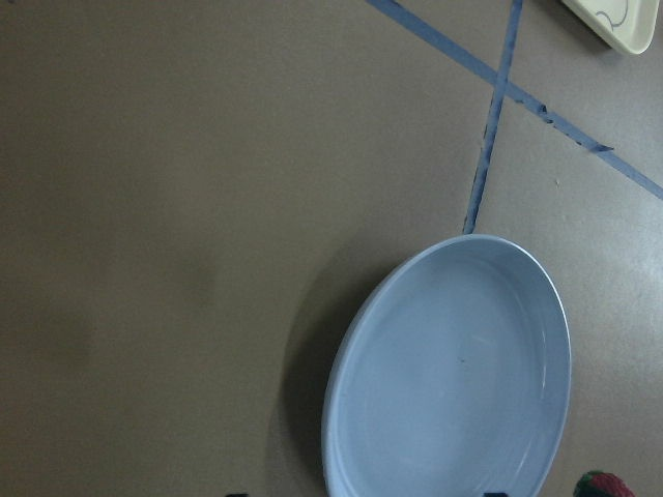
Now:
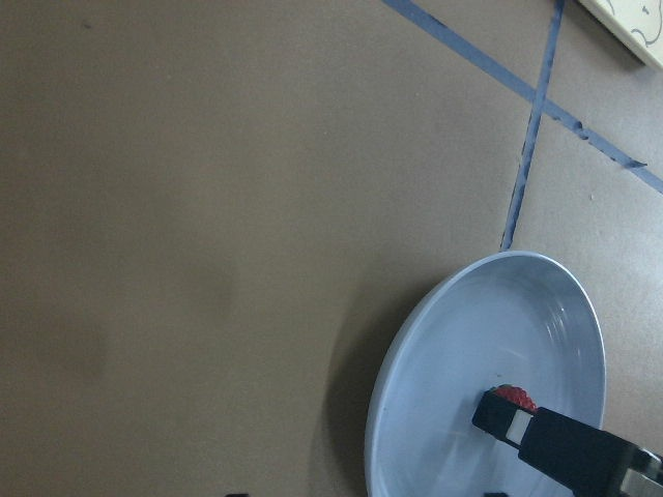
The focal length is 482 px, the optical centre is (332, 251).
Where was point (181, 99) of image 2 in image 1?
[119, 79]
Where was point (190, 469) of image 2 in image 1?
[137, 459]
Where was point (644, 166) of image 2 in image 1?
[611, 150]
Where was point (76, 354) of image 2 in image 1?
[10, 342]
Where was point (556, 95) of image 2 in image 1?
[519, 78]
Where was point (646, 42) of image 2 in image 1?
[612, 25]
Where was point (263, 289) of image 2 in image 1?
[212, 274]
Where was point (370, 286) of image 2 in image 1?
[326, 271]
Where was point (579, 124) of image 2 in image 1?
[543, 108]
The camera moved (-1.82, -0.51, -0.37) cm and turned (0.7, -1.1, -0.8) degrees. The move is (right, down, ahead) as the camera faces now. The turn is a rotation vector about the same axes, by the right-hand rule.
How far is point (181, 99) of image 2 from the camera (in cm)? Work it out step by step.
In image 1: (119, 79)
Lens distortion: small
Corrected for the turn = (119, 79) rotated by (-0.7, 1.1, 0.8) degrees = (133, 84)
Shift in x = 133 - 181 = -48 px
Pixels from centre = 133 - 332 = -199 px
Depth = (focal length * move right - pixels from centre * move ahead) / shift = (482 * (-1.82) - (-199) * (-0.37)) / (-48) = (-877.24 - 73.63) / (-48) = -950.87 / (-48) = 19.8 cm
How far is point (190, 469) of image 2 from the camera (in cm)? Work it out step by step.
In image 1: (137, 459)
Lens distortion: small
Corrected for the turn = (137, 459) rotated by (-0.7, 1.1, 0.8) degrees = (144, 462)
Shift in x = 144 - 190 = -46 px
Pixels from centre = 144 - 332 = -188 px
Depth = (focal length * move right - pixels from centre * move ahead) / shift = (482 * (-1.82) - (-188) * (-0.37)) / (-46) = (-877.24 - 69.56) / (-46) = -946.8 / (-46) = 20.6 cm
